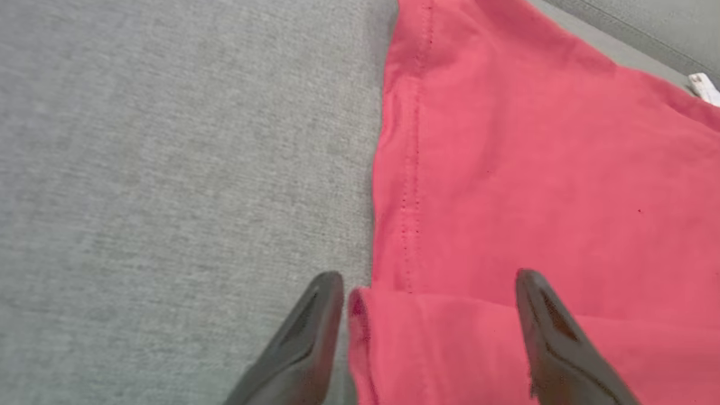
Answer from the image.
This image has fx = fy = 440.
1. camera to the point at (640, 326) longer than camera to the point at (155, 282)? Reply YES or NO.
YES
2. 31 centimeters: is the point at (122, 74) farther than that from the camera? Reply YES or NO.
NO
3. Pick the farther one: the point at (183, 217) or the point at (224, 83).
the point at (224, 83)
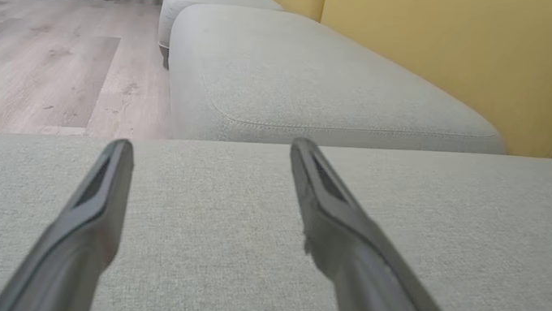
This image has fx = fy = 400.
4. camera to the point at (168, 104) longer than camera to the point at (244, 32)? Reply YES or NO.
YES
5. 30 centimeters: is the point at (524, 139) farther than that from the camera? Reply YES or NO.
YES
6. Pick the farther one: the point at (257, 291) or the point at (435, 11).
the point at (435, 11)
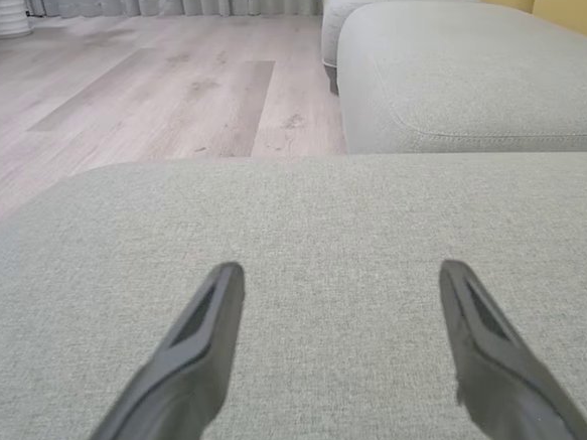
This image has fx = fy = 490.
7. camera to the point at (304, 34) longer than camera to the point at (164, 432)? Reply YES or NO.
YES
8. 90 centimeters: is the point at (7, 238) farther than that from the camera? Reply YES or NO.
NO
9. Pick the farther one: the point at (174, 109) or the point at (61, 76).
the point at (61, 76)
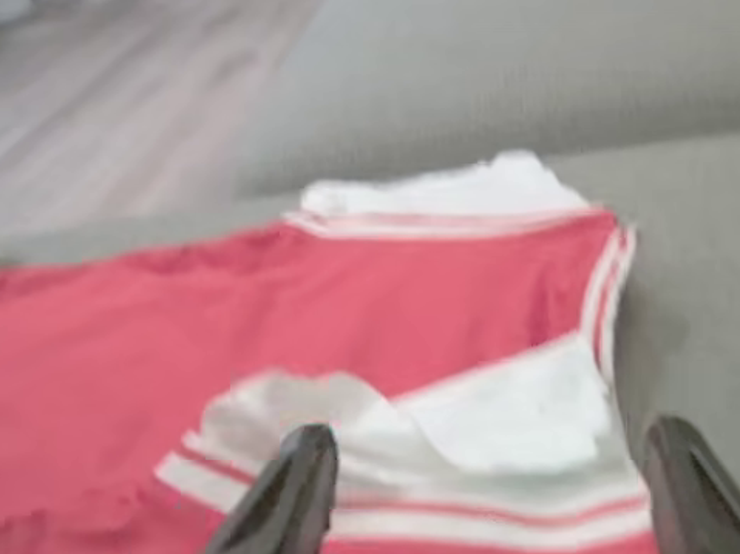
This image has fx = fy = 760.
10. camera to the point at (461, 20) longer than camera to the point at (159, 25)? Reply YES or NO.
NO
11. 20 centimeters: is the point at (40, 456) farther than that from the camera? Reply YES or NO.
YES
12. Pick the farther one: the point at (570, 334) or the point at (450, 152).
the point at (450, 152)
